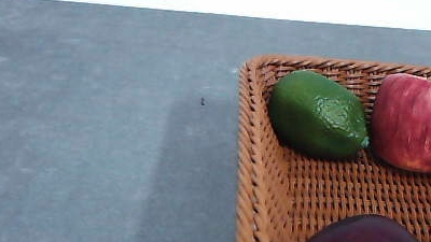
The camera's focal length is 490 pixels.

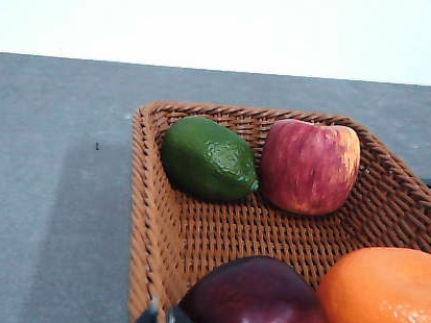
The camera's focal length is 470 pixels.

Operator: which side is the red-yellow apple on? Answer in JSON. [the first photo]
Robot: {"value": "right"}
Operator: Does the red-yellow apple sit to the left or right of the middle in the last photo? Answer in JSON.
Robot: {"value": "right"}
